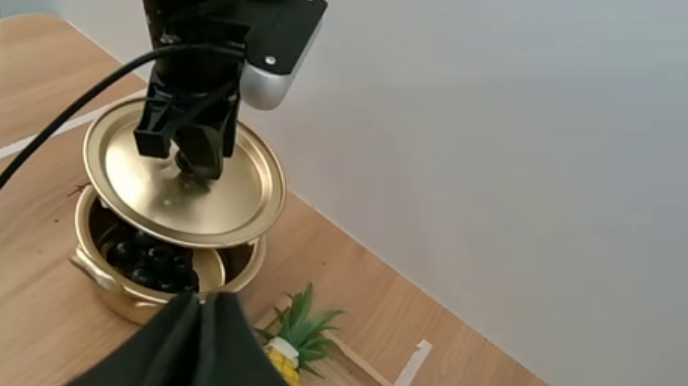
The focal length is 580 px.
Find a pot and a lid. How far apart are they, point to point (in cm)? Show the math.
Pot: at (128, 295), depth ≈ 44.4 cm
Lid: at (182, 186), depth ≈ 47.3 cm
Offset across the image ≈ 9.0 cm
Depth offset = 47.3 − 44.4 = 2.9 cm
Total distance = √(offset across the image² + depth offset²) = √(9.0² + 2.9²) = 9.5 cm
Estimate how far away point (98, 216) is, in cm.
50.5
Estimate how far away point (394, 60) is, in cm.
54.9
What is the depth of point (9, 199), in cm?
55.9
